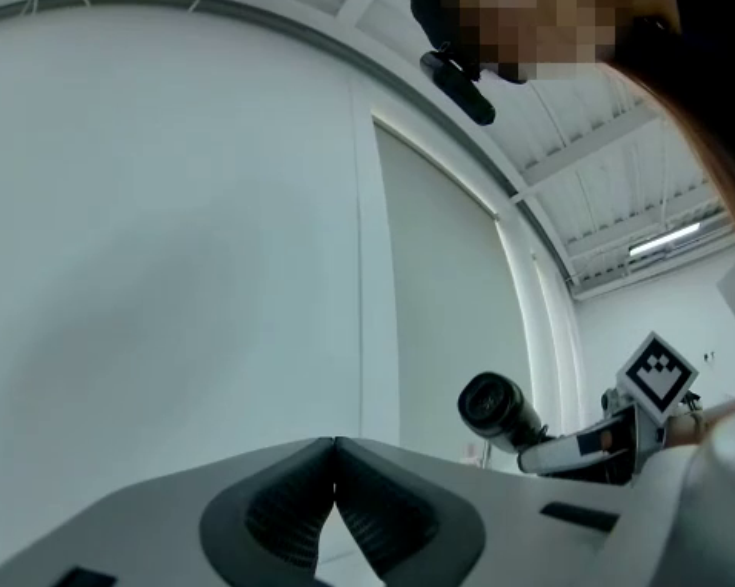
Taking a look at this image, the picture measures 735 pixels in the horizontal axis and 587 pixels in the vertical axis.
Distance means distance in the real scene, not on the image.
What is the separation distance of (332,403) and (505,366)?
134.0 centimetres

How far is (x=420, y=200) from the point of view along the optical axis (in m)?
1.286

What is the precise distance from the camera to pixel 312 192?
50.2cm

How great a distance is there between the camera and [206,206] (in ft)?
1.123

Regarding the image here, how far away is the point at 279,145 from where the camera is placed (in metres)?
0.499

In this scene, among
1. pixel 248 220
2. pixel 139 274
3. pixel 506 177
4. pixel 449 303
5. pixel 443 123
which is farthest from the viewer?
pixel 506 177

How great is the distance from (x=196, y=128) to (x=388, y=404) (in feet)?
2.365

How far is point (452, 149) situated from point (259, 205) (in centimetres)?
167.7

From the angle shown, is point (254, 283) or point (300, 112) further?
point (300, 112)

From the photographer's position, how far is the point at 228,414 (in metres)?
0.256

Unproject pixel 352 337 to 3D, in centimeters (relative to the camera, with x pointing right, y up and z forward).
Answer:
(-2.7, -8.2, 42.8)

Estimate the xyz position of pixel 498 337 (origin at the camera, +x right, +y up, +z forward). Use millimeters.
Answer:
(824, -253, 1359)

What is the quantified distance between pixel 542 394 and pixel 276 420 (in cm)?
201.5

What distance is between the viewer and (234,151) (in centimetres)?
41.8

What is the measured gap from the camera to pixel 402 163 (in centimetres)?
133.6

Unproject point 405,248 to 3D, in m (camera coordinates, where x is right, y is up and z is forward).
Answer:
(0.165, 0.199, 1.022)

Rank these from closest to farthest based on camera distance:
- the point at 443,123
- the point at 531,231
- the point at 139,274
the point at 139,274 < the point at 443,123 < the point at 531,231

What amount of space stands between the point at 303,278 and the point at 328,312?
0.250 feet

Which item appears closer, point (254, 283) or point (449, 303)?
point (254, 283)

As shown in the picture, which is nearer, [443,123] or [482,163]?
[443,123]

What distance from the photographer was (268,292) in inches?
14.12

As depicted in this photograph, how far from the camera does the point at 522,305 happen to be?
1829mm

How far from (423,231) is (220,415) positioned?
45.24 inches
